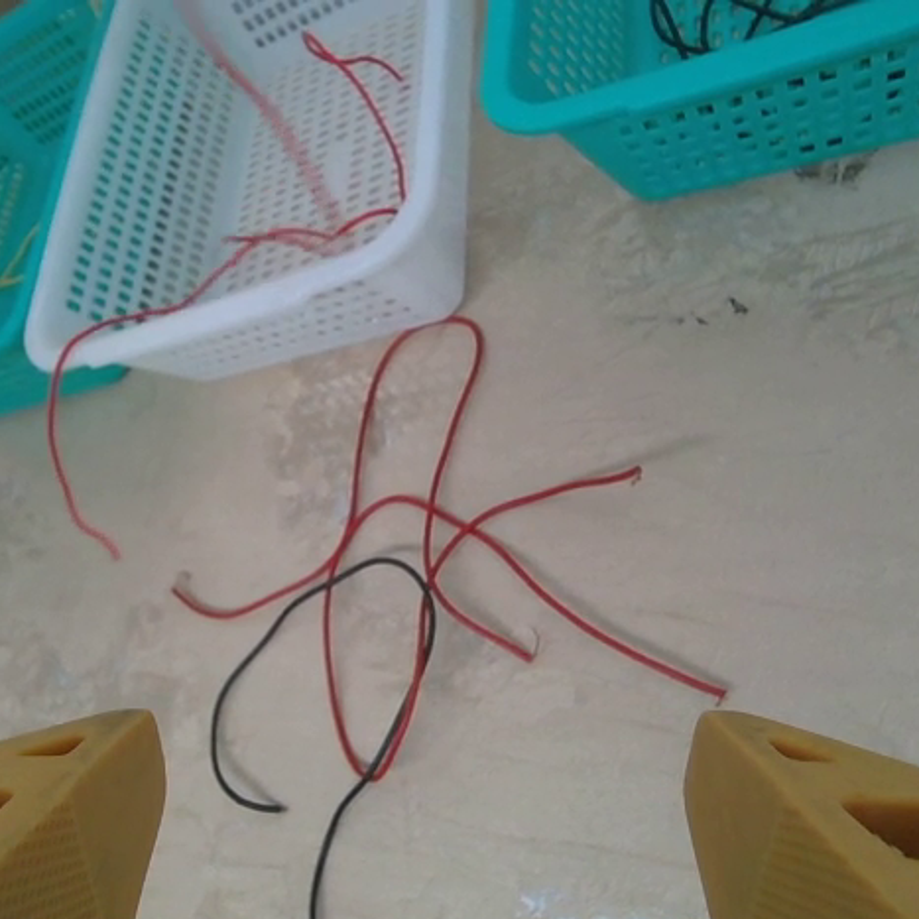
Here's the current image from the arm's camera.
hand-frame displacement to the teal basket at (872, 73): Right by 158 millimetres; up by 75 millimetres; forward by 243 millimetres
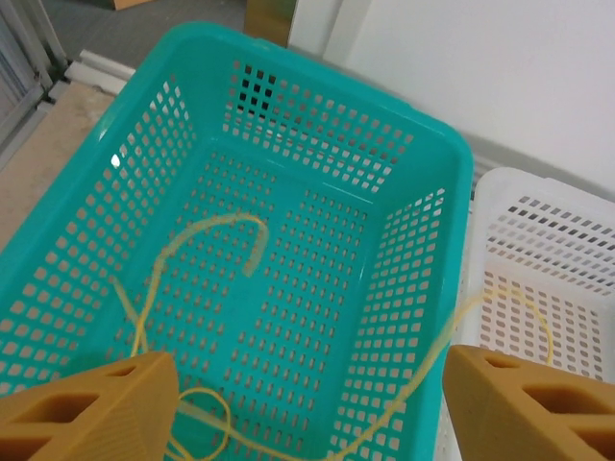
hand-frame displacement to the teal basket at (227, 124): Left by 76 millimetres; up by 4 millimetres; forward by 295 millimetres
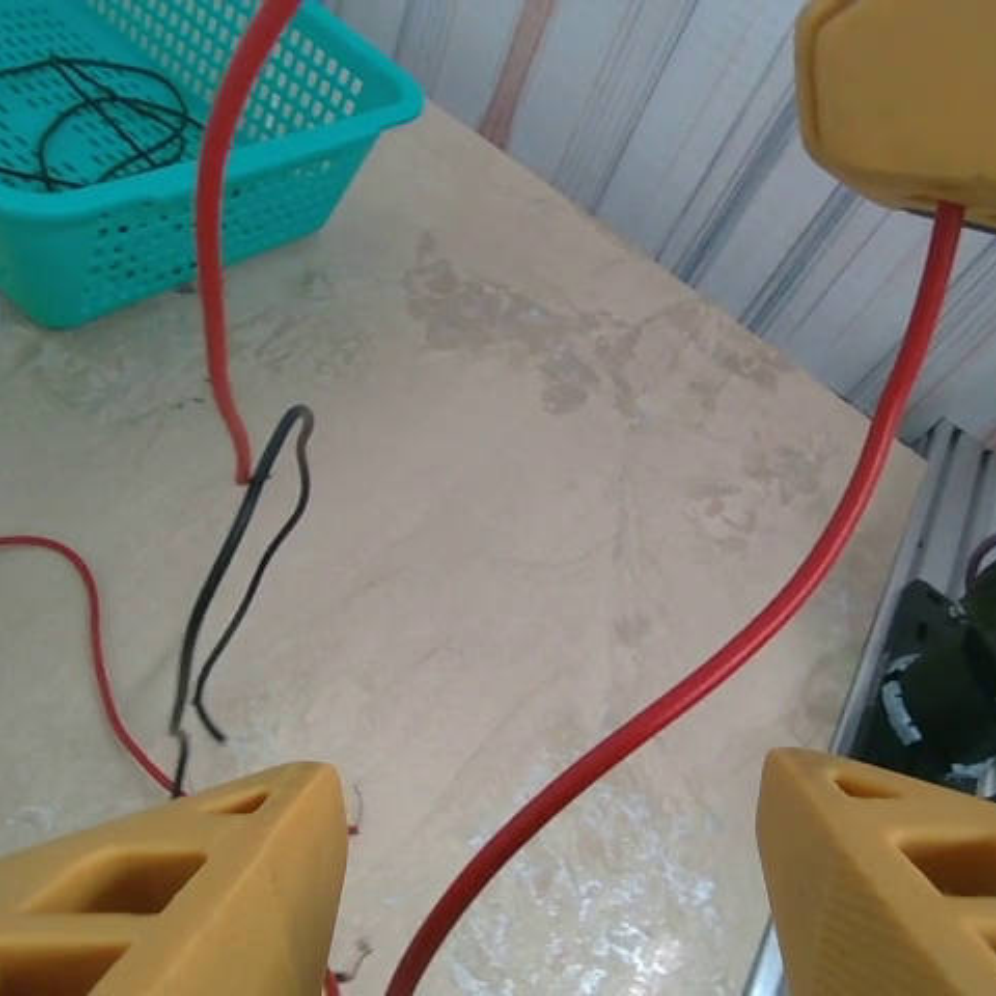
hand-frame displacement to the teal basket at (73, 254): Left by 207 millimetres; up by 12 millimetres; forward by 291 millimetres
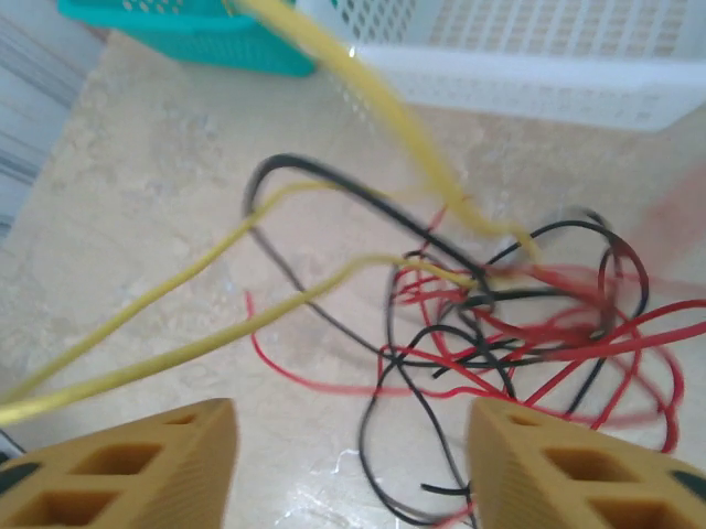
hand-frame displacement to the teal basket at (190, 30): Left by 121 millimetres; up by 82 millimetres; forward by 286 millimetres
